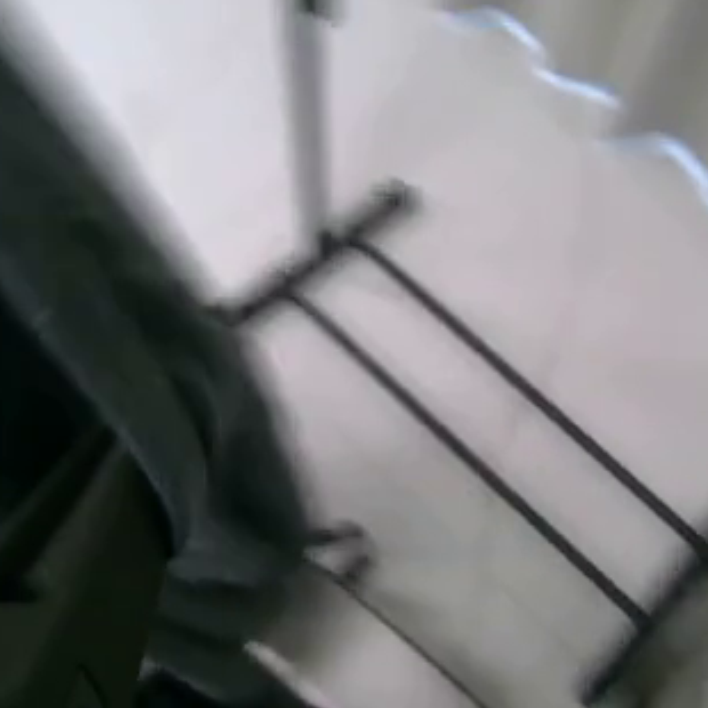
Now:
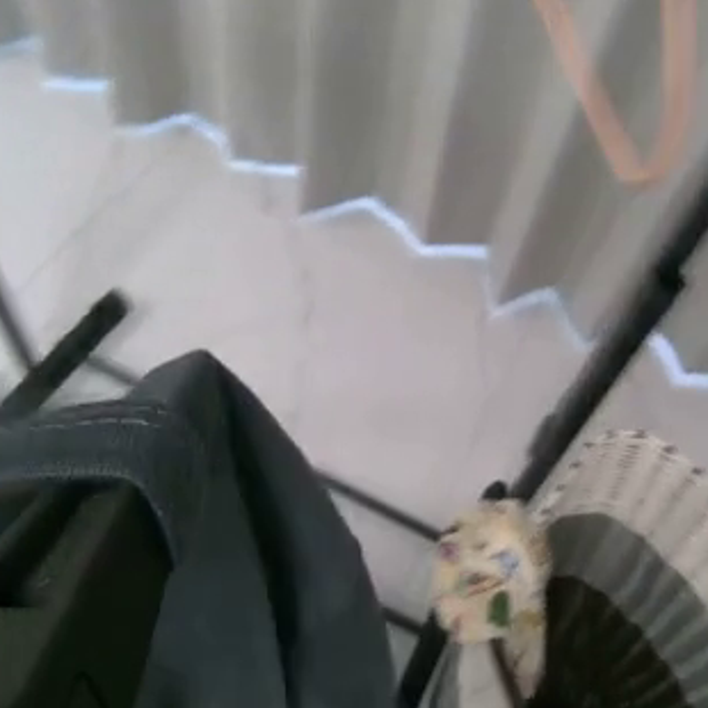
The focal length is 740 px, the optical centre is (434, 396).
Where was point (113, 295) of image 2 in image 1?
[395, 187]
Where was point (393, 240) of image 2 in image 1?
[691, 190]
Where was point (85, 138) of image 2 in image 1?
[402, 18]
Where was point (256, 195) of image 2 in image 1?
[559, 110]
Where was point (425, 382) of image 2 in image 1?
[694, 353]
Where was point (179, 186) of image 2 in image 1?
[483, 86]
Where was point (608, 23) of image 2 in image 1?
out of view
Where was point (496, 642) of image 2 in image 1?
out of view
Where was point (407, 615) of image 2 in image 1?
[621, 591]
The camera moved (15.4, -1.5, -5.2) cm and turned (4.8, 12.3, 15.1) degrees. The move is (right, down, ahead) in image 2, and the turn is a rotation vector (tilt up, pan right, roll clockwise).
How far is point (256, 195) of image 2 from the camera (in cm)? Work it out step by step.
Same point in image 1: (559, 110)
Lens distortion: small
Corrected for the turn = (559, 110) rotated by (-4.8, -12.3, -15.1) degrees = (331, 178)
Parallax in x = 331 - 256 = 75 px
Pixels from centre = 331 - 434 = -103 px
Depth = (focal length · move right - pixels from centre · move ahead) / parallax = (740 · 15.4 - (-103) · (-5.2)) / 75 = (11396 - 535.6) / 75 = 10860.4 / 75 = 144.8 cm
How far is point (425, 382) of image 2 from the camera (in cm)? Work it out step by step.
Same point in image 1: (694, 353)
Lens distortion: small
Corrected for the turn = (694, 353) rotated by (-4.8, -12.3, -15.1) degrees = (516, 373)
Parallax in x = 516 - 425 = 91 px
Pixels from centre = 516 - 434 = 82 px
Depth = (focal length · move right - pixels from centre · move ahead) / parallax = (740 · 15.4 - 82 · (-5.2)) / 91 = (11396 - (-426.4)) / 91 = 11822.4 / 91 = 129.9 cm
